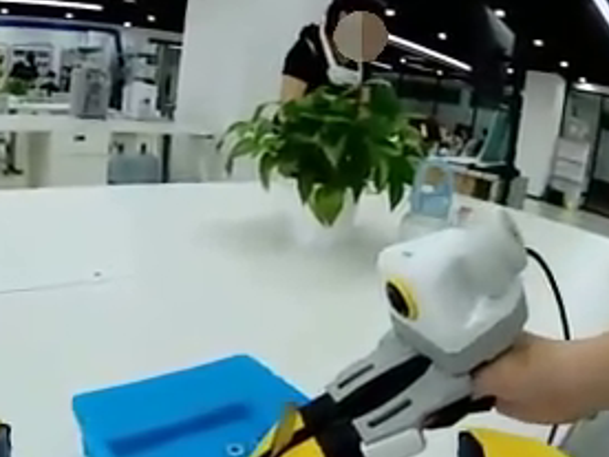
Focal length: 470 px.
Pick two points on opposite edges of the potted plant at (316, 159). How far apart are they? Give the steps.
Real size ≈ 32.2 cm
Edges: (260, 176), (415, 131)
Apparent size = √((415 − 260)² + (176 − 131)²) = 161 px
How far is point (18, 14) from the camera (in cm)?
505.2
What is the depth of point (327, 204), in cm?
83.2
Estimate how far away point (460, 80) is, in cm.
473.8
